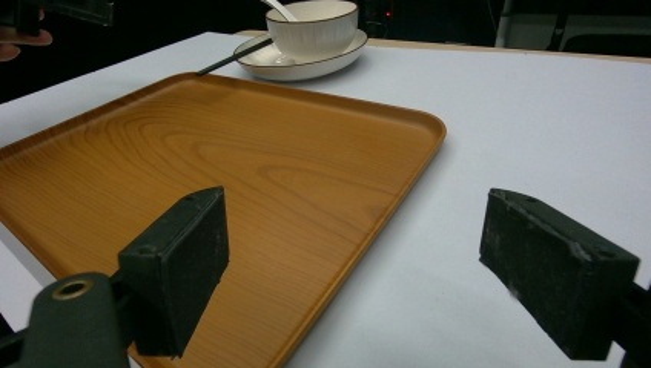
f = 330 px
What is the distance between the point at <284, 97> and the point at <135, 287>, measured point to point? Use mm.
335 millimeters
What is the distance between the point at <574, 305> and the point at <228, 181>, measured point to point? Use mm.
236 millimeters
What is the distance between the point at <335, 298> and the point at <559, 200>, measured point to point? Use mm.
160 millimeters
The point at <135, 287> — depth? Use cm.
6.4 centimeters
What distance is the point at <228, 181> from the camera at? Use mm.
264 millimeters
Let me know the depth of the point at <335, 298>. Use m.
0.176 meters
